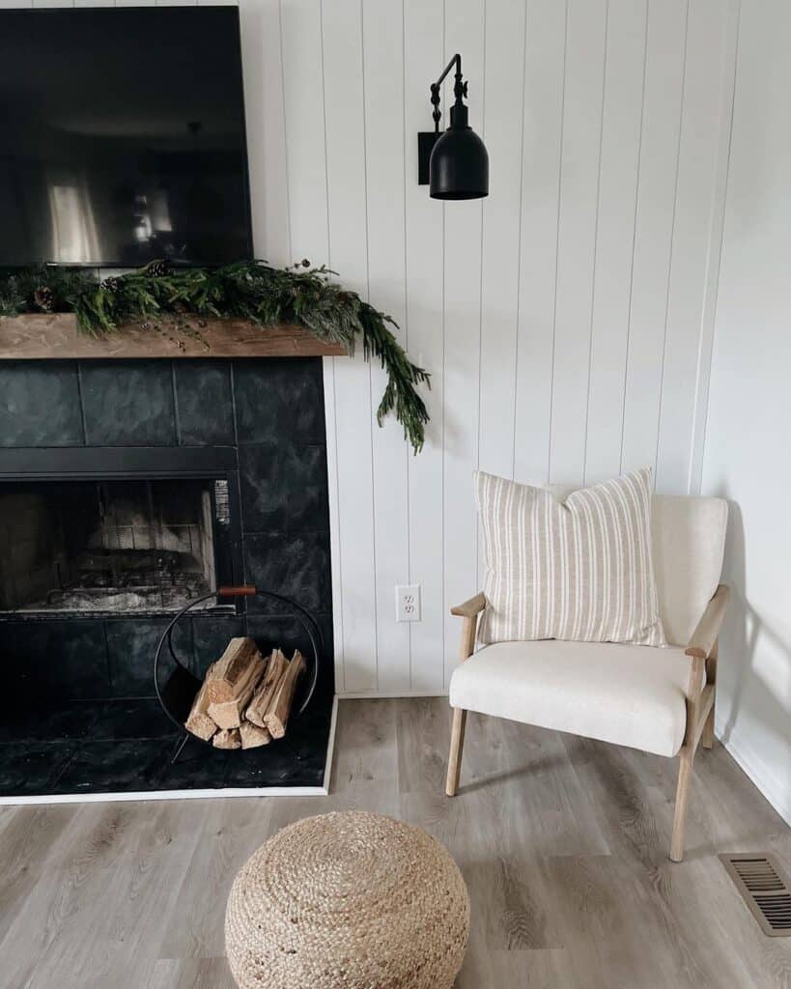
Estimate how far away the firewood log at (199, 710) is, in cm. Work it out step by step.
Edges: (214, 665), (188, 733)
Physical span ≈ 23.2 cm
Span in pixels = √((214 - 188)² + (733 - 665)²) = 73 px
Focal length ≈ 700 px
Depth = focal length × physical span / span in pixels = 700 × 23.2 / 73 = 222.5 cm
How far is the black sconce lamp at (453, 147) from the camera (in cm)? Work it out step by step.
Edges: (453, 55), (453, 201)
Physical span ≈ 38.2 cm
Span in pixels = 201 - 55 = 146 px
Depth = focal length × physical span / span in pixels = 700 × 38.2 / 146 = 183.2 cm
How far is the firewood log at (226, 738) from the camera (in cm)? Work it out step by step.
Edges: (211, 739), (241, 739)
Physical span ≈ 9.5 cm
Span in pixels = 241 - 211 = 30 px
Depth = focal length × physical span / span in pixels = 700 × 9.5 / 30 = 221.7 cm
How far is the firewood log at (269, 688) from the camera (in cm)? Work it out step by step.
Edges: (279, 649), (253, 725)
Physical span ≈ 26.6 cm
Span in pixels = √((279 - 253)² + (725 - 649)²) = 80 px
Depth = focal length × physical span / span in pixels = 700 × 26.6 / 80 = 232.8 cm
